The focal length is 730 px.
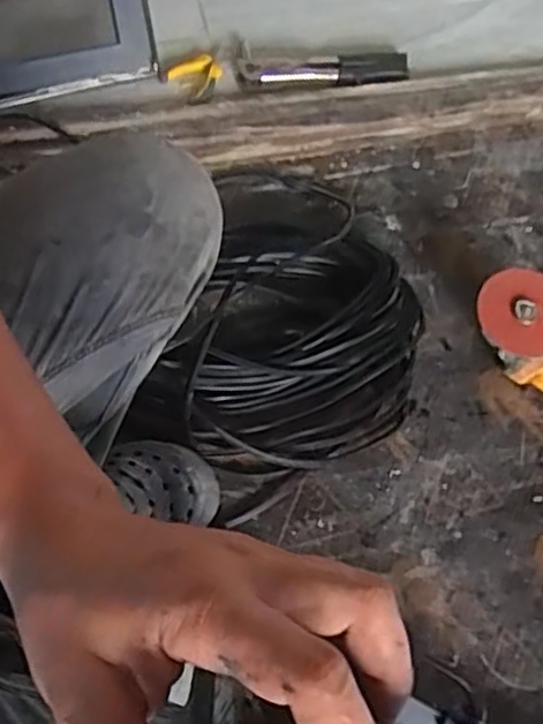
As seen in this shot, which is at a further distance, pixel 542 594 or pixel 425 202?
pixel 425 202

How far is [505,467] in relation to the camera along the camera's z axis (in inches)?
33.85

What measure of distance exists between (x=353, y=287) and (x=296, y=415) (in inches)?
7.03

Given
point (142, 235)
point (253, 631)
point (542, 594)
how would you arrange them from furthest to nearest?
point (542, 594)
point (142, 235)
point (253, 631)

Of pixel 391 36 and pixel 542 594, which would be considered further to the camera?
pixel 391 36

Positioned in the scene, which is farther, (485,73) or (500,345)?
(485,73)

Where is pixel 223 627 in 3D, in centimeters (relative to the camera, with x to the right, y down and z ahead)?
(-1.4, 7.6, 21.0)

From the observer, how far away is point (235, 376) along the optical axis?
0.83m

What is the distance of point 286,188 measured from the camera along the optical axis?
965mm

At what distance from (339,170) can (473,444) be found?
399mm

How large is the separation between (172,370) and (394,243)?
1.106 ft

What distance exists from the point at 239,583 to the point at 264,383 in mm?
619

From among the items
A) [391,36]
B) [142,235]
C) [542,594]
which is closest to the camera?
[142,235]

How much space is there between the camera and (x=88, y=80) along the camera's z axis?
3.258ft

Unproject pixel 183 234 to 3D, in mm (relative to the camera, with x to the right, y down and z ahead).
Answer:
(-57, -82, 471)

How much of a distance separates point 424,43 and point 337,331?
52.4cm

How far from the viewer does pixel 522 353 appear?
83.4 centimetres

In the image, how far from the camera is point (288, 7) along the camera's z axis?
1.13 metres

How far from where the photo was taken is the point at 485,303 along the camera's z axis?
0.84 metres

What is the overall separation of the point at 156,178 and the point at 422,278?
55.2 centimetres

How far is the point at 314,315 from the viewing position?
89.1 centimetres

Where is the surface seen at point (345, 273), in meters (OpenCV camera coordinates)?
(0.089, -0.108, 0.914)

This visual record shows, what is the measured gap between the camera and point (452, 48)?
1.12 meters
